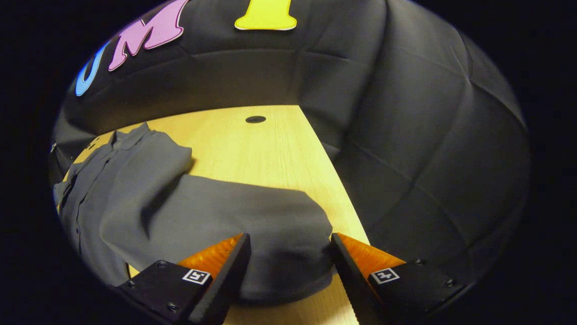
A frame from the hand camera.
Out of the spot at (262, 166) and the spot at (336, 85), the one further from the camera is the spot at (336, 85).
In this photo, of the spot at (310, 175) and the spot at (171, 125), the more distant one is the spot at (171, 125).
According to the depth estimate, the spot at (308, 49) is 376mm from the camera.
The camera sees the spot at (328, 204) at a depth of 197mm.
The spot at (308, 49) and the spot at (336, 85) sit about 172mm from each other.
